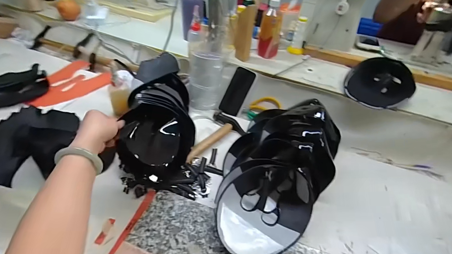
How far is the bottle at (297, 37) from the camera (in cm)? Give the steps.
Opposite edges: (300, 16), (294, 54)
Real span parallel to the image plane ≈ 13.6 cm
Apparent span = sqrt((300 - 294)^2 + (54 - 16)^2) = 38 px
Focal length ≈ 250 px
Distance from the camera = focal length * real span / apparent span = 250 * 13.6 / 38 = 89.5 cm
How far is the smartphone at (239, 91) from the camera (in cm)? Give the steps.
Opposite edges: (248, 69), (226, 113)
Real span parallel to the image plane ≈ 16.2 cm
Apparent span = sqrt((248 - 226)^2 + (113 - 69)^2) = 49 px
Distance from the camera = focal length * real span / apparent span = 250 * 16.2 / 49 = 82.7 cm
